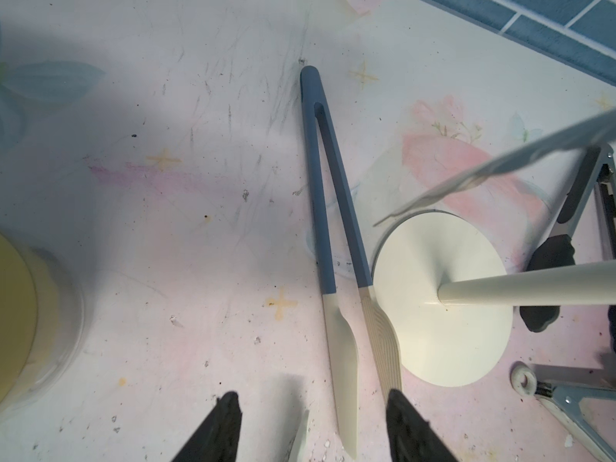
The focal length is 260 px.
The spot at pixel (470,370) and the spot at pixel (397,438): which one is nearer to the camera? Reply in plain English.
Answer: In the depth comparison of the spot at pixel (470,370) and the spot at pixel (397,438), the closer one is the spot at pixel (397,438).
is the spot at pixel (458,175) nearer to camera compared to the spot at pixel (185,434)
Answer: Nope.
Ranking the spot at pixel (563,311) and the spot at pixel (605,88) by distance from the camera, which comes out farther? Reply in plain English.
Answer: Measured from the camera, the farther of the spot at pixel (563,311) and the spot at pixel (605,88) is the spot at pixel (605,88).
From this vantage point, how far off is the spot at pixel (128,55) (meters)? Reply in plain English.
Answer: The image puts the spot at pixel (128,55) at a depth of 0.221 m.
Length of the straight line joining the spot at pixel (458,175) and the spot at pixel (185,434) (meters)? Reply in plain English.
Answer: A straight line from the spot at pixel (458,175) to the spot at pixel (185,434) would be 0.309 m long.
